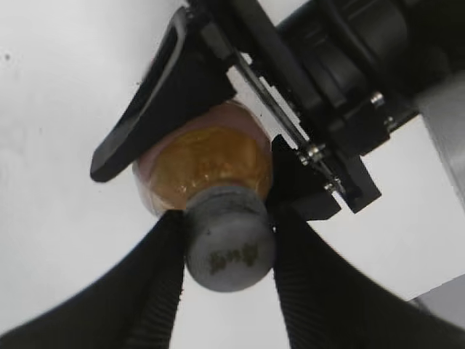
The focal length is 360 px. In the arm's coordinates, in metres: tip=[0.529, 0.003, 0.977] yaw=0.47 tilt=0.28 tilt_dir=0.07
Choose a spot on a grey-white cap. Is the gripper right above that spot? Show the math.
Grey-white cap: pixel (229, 248)
Where the gripper would land: (230, 235)
Offset right in the image ≈ -0.004 m
Offset up in the image ≈ 0.009 m, after correcting for the viewing angle (in raw pixels, the point is below the landing spot)
Image right, in the arm's axes = (cos(yaw), sin(yaw)) = (cos(0.47), sin(0.47)) = (0.892, 0.453)
Image up, in the arm's axes = (-sin(yaw), cos(yaw)) = (-0.453, 0.892)
Move = offset right × image right + offset up × image up = -0.004 × (0.892, 0.453) + 0.009 × (-0.453, 0.892) = (-0.008, 0.006) m
Goal = tip + move = (0.529, 0.003) + (-0.008, 0.006) = (0.521, 0.009) m
Length of the move = √((-0.008)² + 0.006²) = 0.010 m
Lined up (within 0.02 m)? 0.010 < 0.02, so yes
